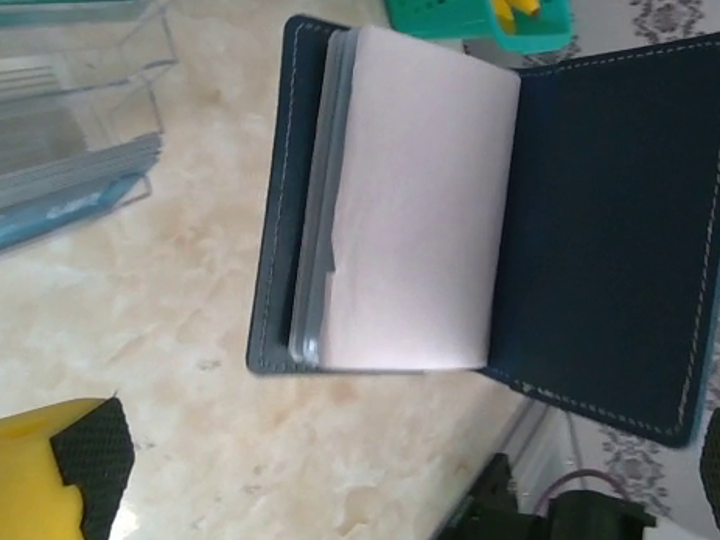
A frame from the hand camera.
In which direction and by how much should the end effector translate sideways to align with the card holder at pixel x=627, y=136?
Roughly 0.058 meters to the right for the card holder at pixel x=627, y=136.

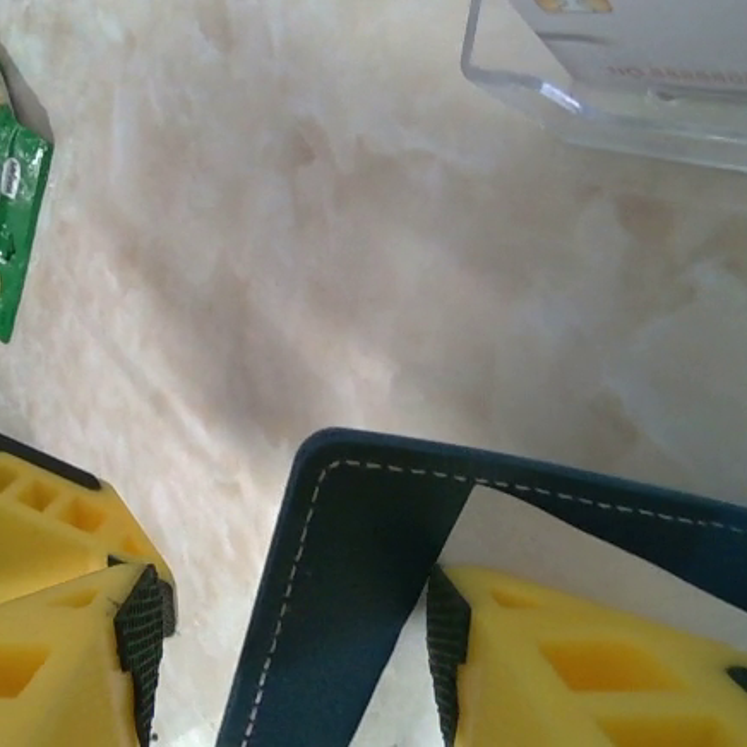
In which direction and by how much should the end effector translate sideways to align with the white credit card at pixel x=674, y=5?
Roughly 0.048 meters to the right for the white credit card at pixel x=674, y=5.

